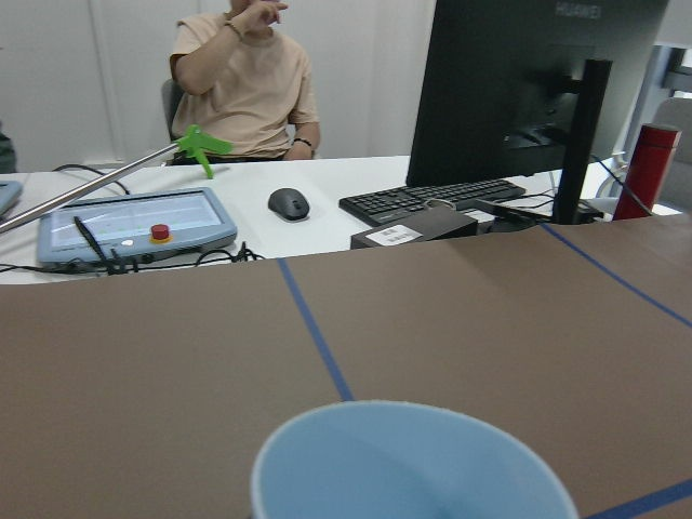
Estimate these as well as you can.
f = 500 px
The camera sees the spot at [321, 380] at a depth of 43.2cm.
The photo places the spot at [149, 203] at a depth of 91.4cm.
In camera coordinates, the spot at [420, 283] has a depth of 58.6cm.
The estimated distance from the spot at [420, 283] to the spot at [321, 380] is 20.2cm.
